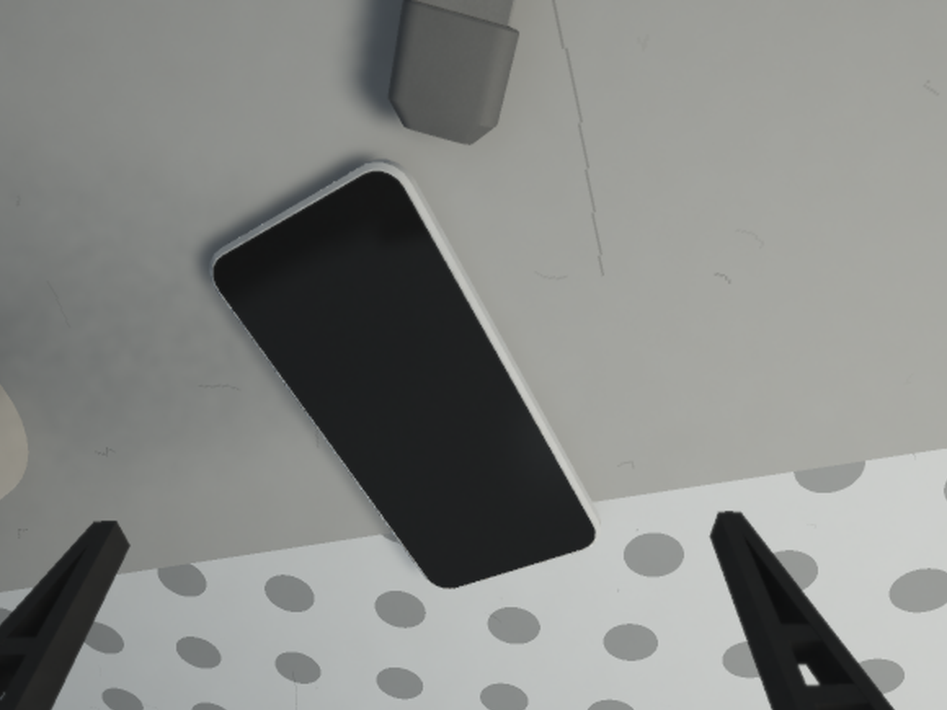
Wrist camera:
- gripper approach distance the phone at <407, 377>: 9.0 centimetres.
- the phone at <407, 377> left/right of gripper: Left.
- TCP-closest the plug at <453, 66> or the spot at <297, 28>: The plug at <453, 66>.
